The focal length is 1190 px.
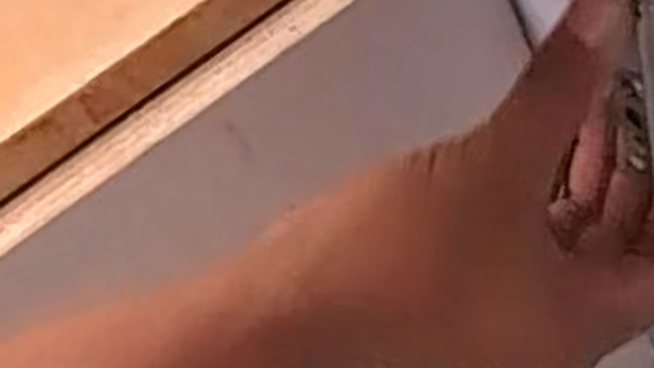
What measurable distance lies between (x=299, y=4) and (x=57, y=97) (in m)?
0.091

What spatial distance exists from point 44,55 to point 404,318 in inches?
7.25

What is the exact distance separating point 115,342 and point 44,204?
10.5 centimetres

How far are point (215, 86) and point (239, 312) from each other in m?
0.119

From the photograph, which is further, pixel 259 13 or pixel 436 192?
pixel 259 13

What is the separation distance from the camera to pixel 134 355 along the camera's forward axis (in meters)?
0.326

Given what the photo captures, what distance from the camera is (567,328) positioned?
354mm

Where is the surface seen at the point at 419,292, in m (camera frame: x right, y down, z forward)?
(0.026, 0.031, 0.343)

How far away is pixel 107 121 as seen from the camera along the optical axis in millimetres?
430

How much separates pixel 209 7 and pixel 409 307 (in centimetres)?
14.9

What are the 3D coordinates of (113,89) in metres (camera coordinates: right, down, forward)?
(-0.074, -0.033, 0.427)

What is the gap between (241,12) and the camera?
0.435 metres

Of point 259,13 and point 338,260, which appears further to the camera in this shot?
point 259,13

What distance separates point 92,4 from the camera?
461 millimetres

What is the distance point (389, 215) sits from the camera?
1.125 ft

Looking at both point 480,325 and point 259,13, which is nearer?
point 480,325

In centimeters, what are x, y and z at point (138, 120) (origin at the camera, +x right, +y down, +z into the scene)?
(-6.6, -2.2, 42.5)

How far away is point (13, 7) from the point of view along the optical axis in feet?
1.596

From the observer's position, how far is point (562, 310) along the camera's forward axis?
354mm

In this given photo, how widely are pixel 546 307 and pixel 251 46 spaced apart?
150mm

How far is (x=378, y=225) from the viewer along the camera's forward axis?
0.341m
